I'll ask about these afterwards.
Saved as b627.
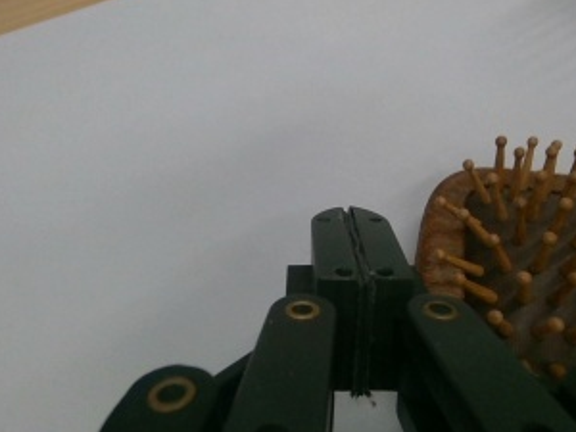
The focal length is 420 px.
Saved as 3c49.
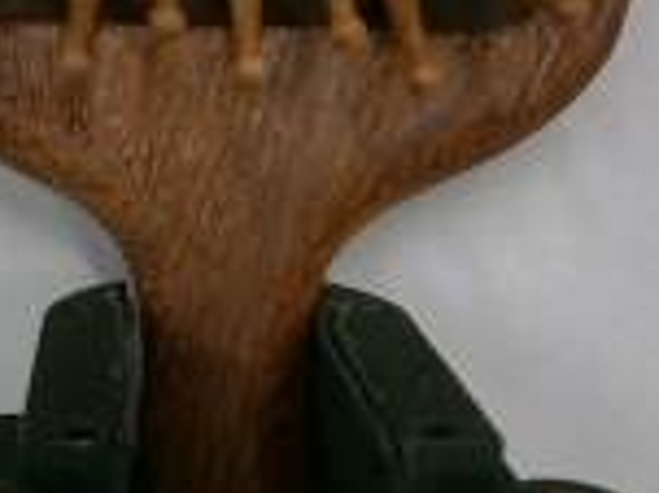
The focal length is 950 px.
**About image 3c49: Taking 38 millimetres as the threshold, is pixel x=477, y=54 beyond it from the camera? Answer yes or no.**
Yes

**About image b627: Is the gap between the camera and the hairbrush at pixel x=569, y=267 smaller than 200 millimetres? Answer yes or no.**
Yes

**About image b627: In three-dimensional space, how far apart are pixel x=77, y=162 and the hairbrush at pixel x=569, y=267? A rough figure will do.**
The distance of pixel x=77, y=162 from the hairbrush at pixel x=569, y=267 is about 178 millimetres.

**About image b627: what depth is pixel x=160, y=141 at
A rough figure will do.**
The z-distance from the camera to pixel x=160, y=141 is 178 millimetres.

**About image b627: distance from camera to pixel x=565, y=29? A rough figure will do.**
The scene depth at pixel x=565, y=29 is 186 millimetres.

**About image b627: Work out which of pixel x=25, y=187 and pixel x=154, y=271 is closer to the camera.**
Of pixel x=25, y=187 and pixel x=154, y=271, the one in front from the camera's view is pixel x=154, y=271.

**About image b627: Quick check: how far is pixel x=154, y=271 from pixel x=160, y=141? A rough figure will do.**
Straight-line distance, pixel x=154, y=271 to pixel x=160, y=141: 61 millimetres.

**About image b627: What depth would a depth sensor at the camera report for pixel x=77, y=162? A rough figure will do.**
Seen from the camera, pixel x=77, y=162 lies at a depth of 177 millimetres.

